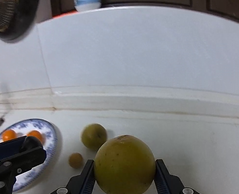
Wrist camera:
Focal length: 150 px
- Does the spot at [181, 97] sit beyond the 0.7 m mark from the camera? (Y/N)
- N
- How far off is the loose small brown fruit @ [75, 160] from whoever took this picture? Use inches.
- 8.9 in
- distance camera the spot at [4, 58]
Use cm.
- 36.4 cm
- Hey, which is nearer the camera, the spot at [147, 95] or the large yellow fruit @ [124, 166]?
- the large yellow fruit @ [124, 166]
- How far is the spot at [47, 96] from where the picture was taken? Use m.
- 0.396 m
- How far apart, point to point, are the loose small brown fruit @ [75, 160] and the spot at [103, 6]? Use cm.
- 33.9 cm
